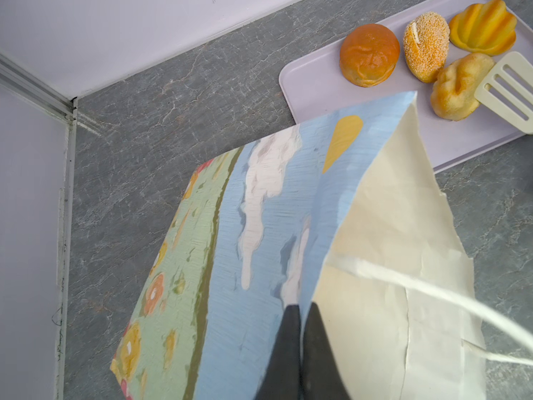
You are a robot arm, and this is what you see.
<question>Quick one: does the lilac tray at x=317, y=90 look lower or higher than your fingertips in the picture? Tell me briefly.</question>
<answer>The lilac tray at x=317, y=90 is higher in the picture.</answer>
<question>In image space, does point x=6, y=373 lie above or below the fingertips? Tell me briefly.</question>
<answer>In the photo, point x=6, y=373 is below the fingertips.</answer>
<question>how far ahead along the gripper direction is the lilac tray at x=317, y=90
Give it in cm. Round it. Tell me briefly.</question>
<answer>Roughly 37 cm.</answer>
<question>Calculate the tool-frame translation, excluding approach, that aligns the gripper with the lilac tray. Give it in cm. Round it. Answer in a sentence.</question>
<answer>Move 4 cm right and 3 cm up to align with the lilac tray.</answer>
